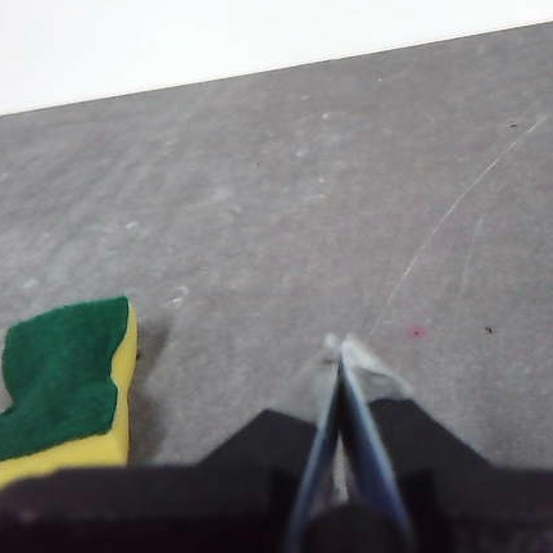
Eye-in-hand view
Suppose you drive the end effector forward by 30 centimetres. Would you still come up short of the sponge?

No.

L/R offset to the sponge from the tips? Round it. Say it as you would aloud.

Thirteen centimetres to the left.

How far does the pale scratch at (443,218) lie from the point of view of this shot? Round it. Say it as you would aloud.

Thirty-nine centimetres.

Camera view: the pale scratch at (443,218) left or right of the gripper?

Right.

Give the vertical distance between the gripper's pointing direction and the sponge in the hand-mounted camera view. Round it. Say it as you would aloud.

Eight centimetres down.

